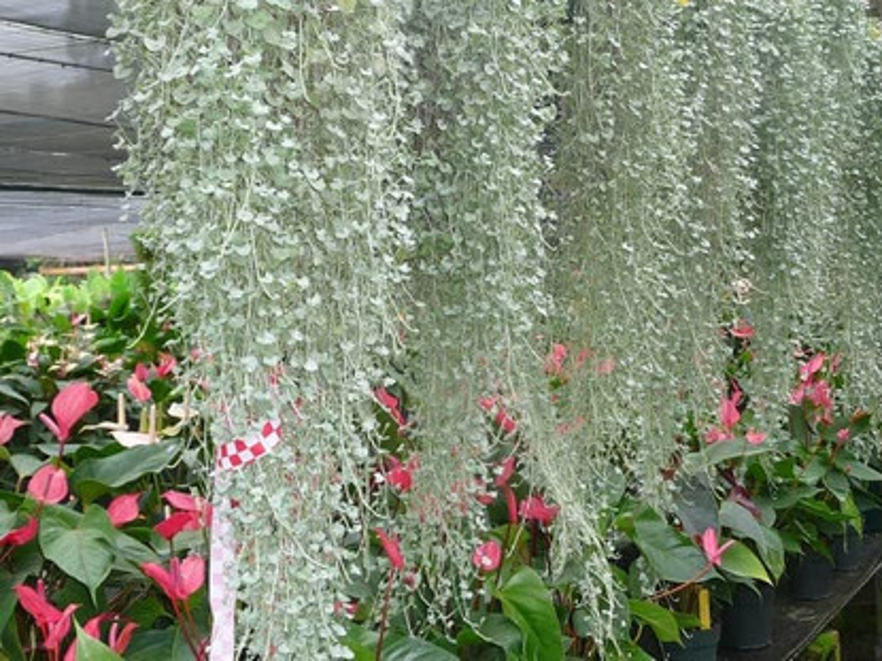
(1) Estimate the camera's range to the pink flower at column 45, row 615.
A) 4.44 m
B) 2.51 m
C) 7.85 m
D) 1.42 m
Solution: B
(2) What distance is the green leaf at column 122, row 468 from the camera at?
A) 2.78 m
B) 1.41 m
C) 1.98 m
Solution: A
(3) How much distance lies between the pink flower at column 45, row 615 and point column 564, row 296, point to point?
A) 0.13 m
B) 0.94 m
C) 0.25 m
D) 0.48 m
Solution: B
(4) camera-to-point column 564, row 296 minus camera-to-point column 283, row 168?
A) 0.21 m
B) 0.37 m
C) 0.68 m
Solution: C
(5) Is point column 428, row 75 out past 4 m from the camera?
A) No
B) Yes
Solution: A
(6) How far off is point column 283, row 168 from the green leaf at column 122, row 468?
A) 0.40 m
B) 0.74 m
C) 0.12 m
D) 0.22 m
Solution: B
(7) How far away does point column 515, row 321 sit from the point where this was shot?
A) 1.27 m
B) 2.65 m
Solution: B
